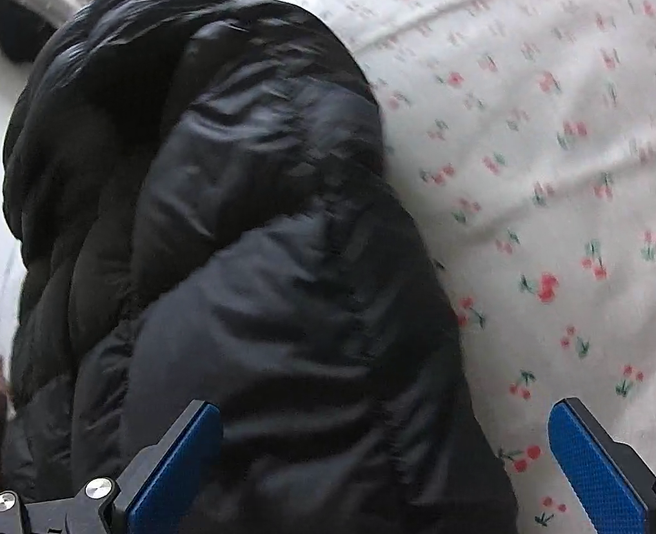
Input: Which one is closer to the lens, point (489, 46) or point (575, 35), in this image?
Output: point (575, 35)
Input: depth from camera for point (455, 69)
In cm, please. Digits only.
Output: 25.6
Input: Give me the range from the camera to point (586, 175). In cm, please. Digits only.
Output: 17.7
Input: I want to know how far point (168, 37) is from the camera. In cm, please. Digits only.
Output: 27.6
